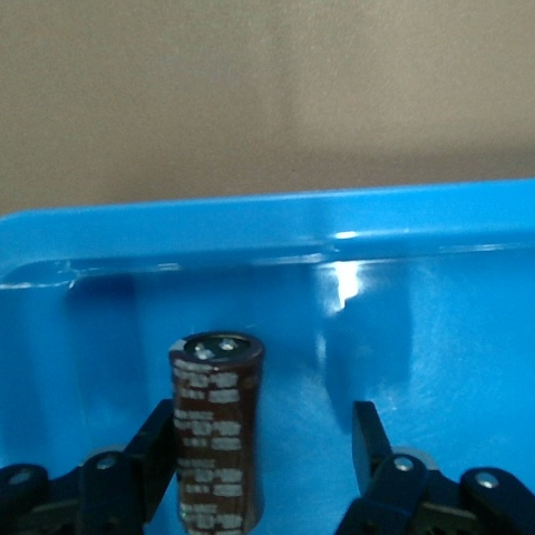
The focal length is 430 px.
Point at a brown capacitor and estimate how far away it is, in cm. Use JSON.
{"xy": [217, 436], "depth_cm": 12.7}
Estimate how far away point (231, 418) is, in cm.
12.6
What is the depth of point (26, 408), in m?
0.132
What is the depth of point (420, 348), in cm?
15.4
